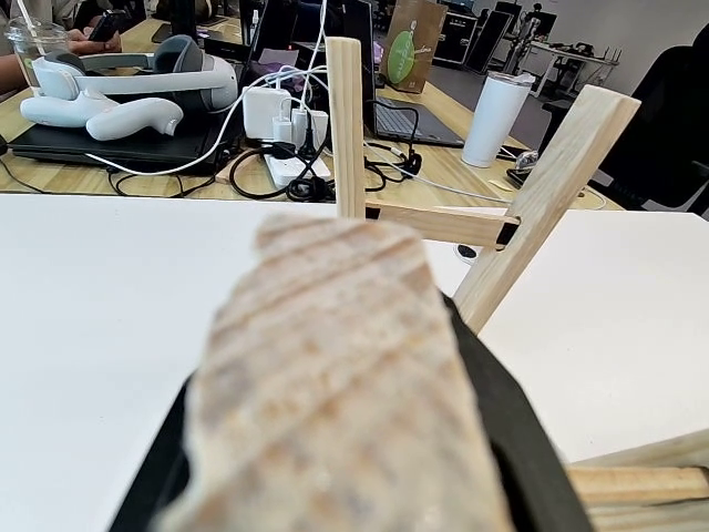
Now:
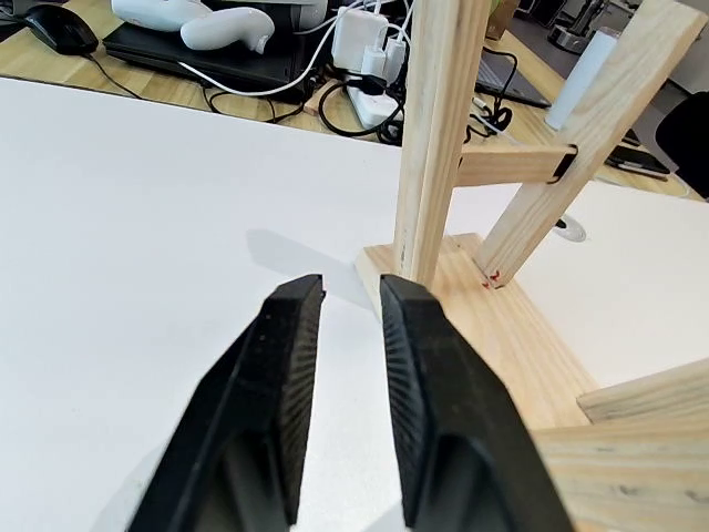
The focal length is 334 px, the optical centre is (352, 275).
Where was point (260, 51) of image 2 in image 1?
[171, 133]
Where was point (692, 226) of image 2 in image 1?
[609, 236]
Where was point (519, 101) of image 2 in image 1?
[434, 144]
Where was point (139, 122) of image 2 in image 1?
[34, 216]
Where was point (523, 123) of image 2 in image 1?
[439, 164]
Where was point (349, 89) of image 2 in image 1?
[264, 155]
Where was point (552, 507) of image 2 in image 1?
on the gripper
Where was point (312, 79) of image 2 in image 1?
[226, 151]
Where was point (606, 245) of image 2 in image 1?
hidden
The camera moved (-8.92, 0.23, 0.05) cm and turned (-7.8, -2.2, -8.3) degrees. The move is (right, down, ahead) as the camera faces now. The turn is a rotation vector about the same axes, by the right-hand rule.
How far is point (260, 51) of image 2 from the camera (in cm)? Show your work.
Same point in image 1: (171, 133)
Lens distortion: small
Corrected for the turn = (171, 133) rotated by (7.8, 2.2, 8.3) degrees = (201, 53)
Parallax in x = 201 - 260 = -59 px
Pixels from centre = 201 - 352 = -151 px
Depth = (focal length * move right - pixels from centre * move ahead) / parallax = (334 * (-8.92) - (-151) * 0.05) / (-59) = (-2979.28 - (-7.55)) / (-59) = -2971.73 / (-59) = 50.4 cm
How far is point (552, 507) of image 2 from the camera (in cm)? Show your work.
Same point in image 1: it moves with the camera, so can't triangulate
Depth by eye ≈ 4.1 cm
